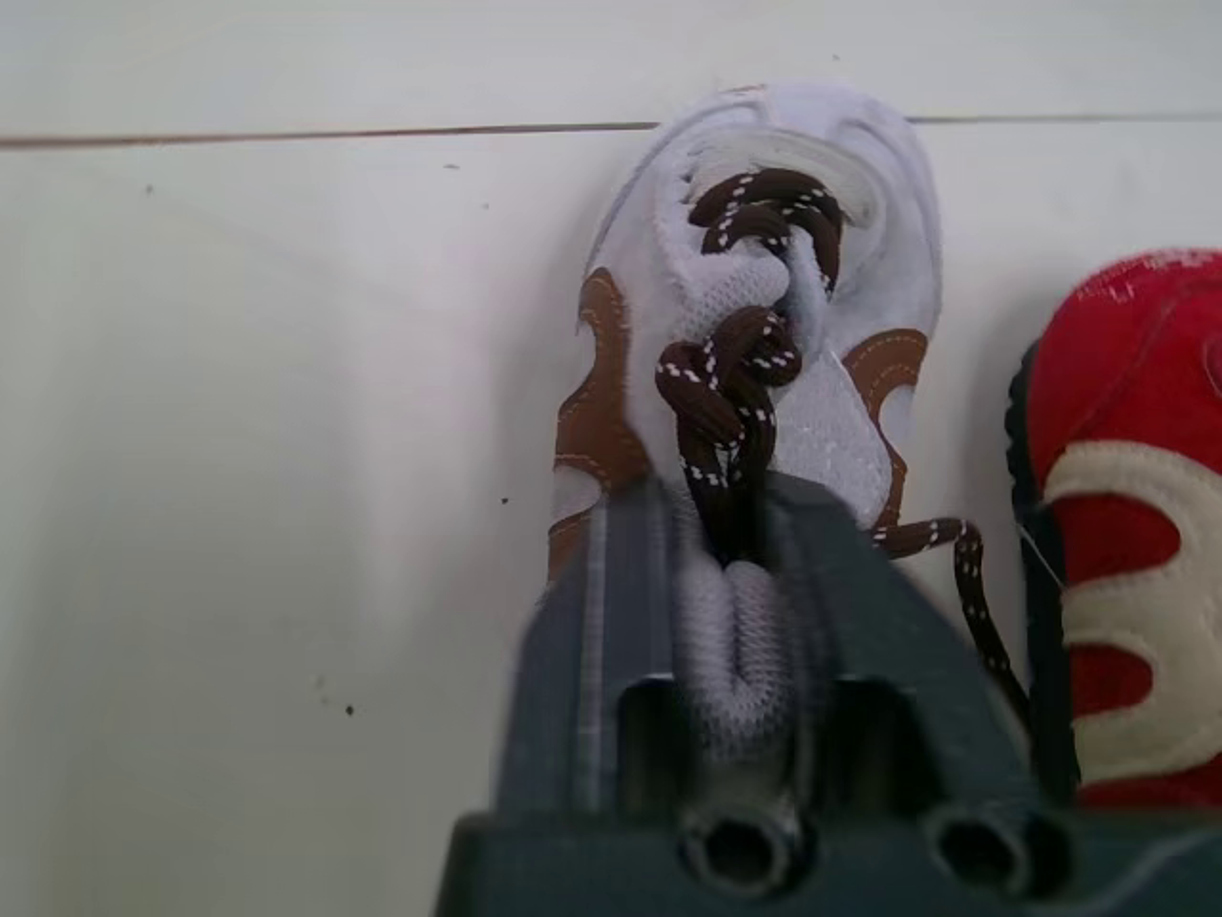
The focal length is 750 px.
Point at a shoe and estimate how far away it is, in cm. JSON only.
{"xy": [760, 295], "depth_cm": 9.5}
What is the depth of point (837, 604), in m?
0.068
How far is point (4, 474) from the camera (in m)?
0.123
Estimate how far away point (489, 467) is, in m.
0.141
